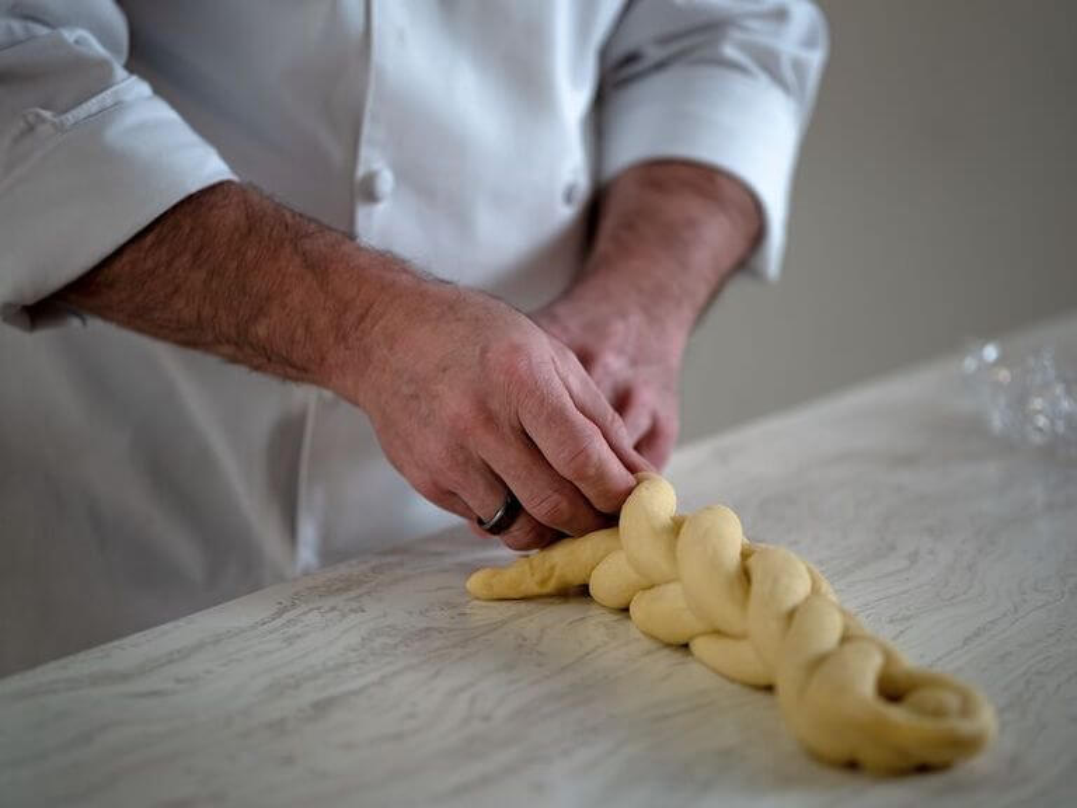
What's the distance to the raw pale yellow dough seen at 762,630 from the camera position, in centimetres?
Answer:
~80.7 cm
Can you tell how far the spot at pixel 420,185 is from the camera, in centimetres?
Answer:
~110.7 cm
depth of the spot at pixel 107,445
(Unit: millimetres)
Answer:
~1124 mm
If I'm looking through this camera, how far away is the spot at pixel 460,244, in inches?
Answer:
~44.9 in
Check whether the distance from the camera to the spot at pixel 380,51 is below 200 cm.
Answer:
yes
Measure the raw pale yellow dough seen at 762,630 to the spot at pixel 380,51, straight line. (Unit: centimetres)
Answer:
~44.9 cm
